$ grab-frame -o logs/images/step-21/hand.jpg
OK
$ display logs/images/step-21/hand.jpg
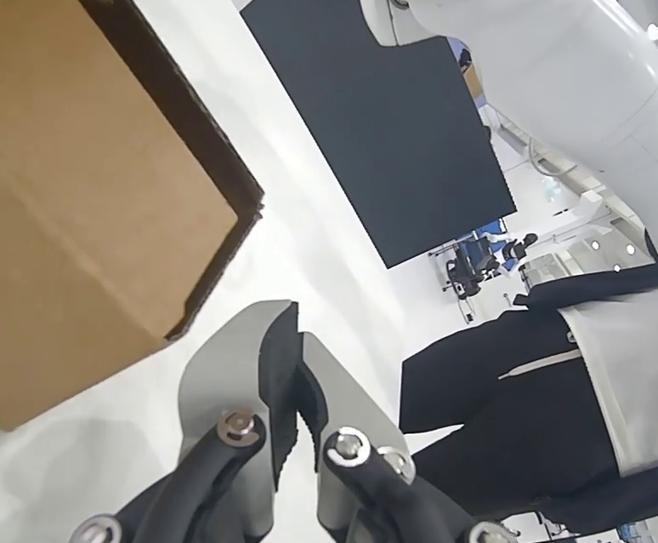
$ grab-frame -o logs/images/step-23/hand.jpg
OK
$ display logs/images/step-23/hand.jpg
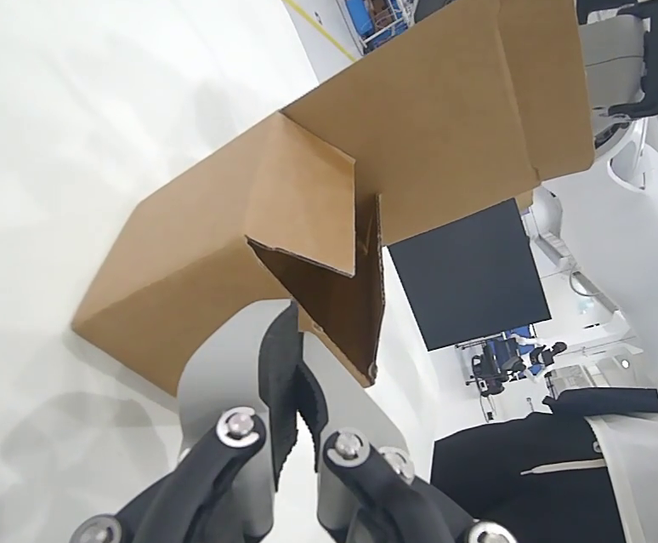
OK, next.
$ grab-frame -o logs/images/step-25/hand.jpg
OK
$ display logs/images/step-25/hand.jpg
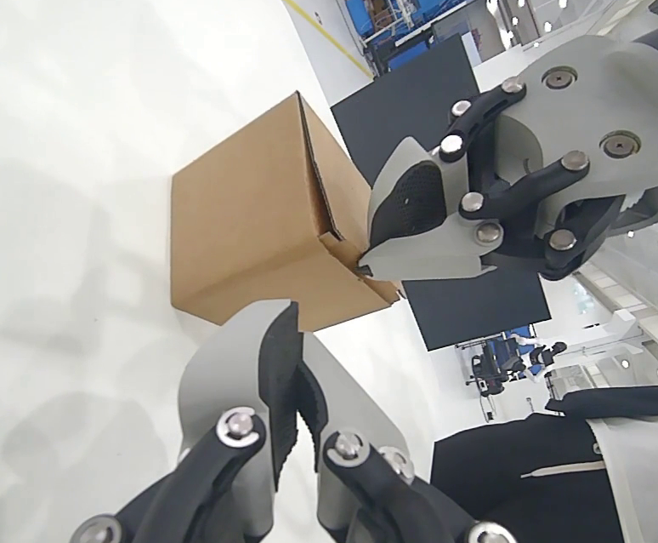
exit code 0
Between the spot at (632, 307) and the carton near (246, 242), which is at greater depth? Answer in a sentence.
Ranking the spot at (632, 307) and the carton near (246, 242) by depth, the farther comes out as the spot at (632, 307).
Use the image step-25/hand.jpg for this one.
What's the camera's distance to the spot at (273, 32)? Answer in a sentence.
The camera's distance to the spot at (273, 32) comes out to 48.9 centimeters.
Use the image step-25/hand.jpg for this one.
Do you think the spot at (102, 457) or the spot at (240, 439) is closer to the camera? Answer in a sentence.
Looking at the spot at (102, 457) and the spot at (240, 439), the camera sits closer to the spot at (240, 439).
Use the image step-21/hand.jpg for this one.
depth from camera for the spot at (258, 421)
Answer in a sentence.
The z-distance from the camera to the spot at (258, 421) is 8.1 centimeters.
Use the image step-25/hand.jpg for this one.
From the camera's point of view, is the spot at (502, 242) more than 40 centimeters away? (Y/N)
N
